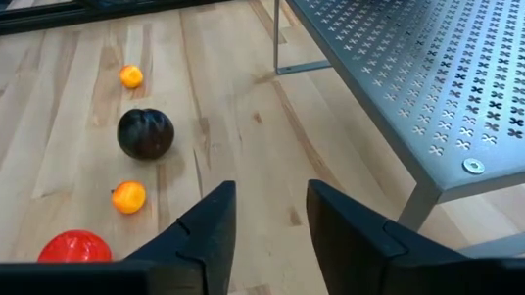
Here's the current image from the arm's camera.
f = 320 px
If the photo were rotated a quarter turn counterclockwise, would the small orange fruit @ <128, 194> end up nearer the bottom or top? Bottom
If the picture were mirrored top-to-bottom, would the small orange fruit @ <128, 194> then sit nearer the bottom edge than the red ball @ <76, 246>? Yes
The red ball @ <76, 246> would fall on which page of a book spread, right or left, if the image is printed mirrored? Right
